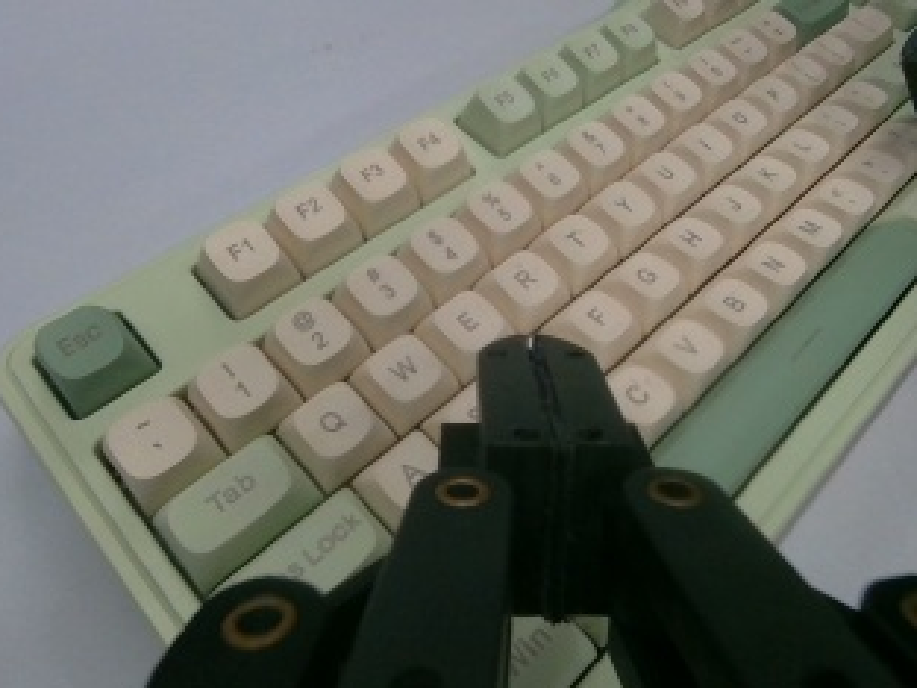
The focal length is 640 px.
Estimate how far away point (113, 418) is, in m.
0.130
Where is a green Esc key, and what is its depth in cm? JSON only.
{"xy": [95, 360], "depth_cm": 12.8}
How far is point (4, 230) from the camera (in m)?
0.196
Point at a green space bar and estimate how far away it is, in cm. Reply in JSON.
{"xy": [733, 430], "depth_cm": 13.6}
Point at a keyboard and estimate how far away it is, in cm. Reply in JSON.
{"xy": [683, 198], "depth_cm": 17.4}
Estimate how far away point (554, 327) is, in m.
0.148
